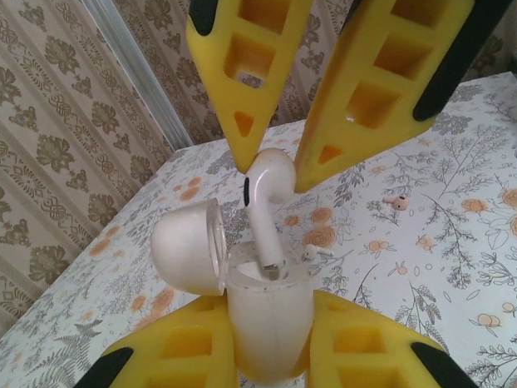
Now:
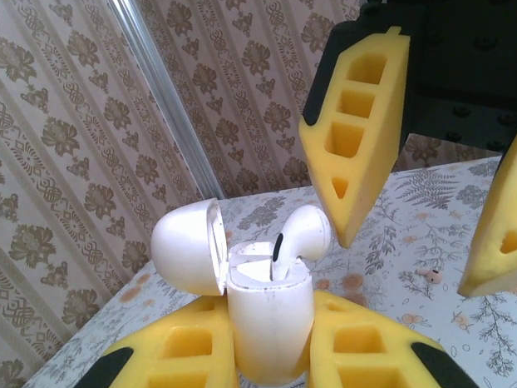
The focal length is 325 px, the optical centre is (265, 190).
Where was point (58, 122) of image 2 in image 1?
out of view
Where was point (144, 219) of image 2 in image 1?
[107, 171]
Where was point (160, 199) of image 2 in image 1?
[124, 149]
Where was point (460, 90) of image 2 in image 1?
moved
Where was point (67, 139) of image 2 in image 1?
[4, 85]
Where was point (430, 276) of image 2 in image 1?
[397, 203]
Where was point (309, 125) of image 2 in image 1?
moved
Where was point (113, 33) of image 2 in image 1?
out of view
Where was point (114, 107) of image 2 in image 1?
[56, 48]
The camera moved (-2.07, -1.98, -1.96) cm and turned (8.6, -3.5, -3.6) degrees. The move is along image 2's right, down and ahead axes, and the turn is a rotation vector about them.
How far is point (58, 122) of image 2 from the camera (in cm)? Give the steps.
Match in image 1: out of view, so can't triangulate
Depth by eye ≈ 57.8 cm
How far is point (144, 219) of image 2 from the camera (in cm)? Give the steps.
Match in image 1: (107, 171)
Lens distortion: small
With the camera's turn undone = (107, 171) rotated by (-8.6, 3.5, 3.6) degrees = (131, 211)
Parallax in x = 131 − 144 = -13 px
Pixels from centre = 131 − 265 = -134 px
Depth = (focal length × move right − pixels from centre × move ahead) / parallax = (325 × (-2.07) − (-134) × (-1.96)) / (-13) = (-672.75 − 262.64) / (-13) = -935.39 / (-13) = 72.0 cm
